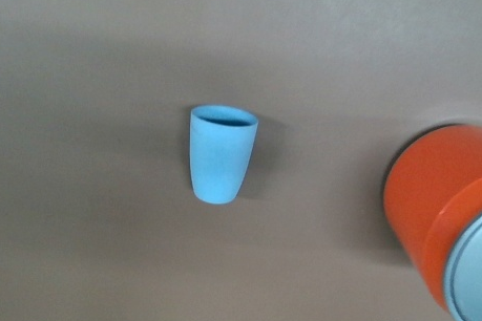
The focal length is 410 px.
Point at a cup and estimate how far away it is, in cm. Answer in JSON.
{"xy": [223, 131], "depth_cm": 45.2}
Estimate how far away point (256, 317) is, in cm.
62.7
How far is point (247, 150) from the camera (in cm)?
47.8
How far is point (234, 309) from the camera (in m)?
0.622
